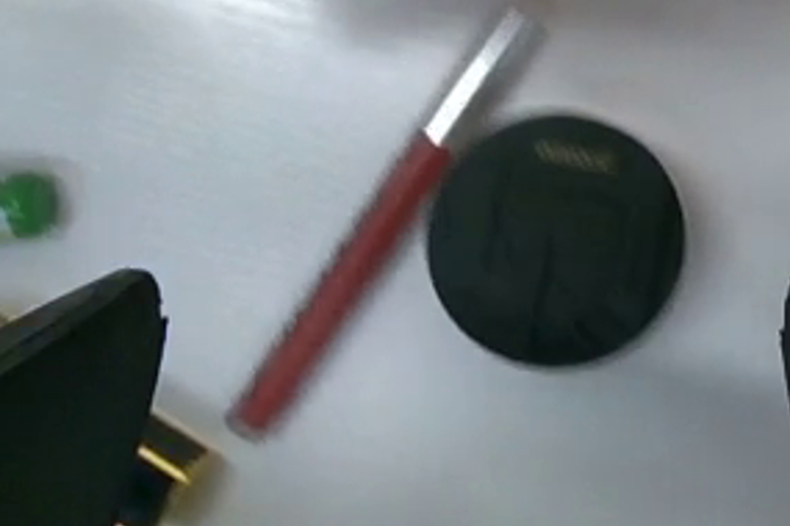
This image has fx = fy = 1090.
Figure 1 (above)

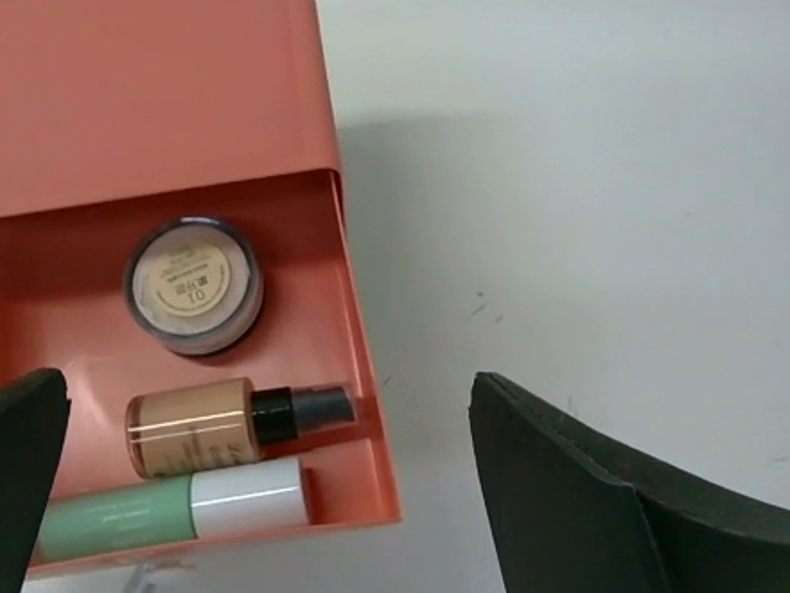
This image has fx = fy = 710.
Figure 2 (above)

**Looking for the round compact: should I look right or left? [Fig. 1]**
right

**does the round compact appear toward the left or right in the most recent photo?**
left

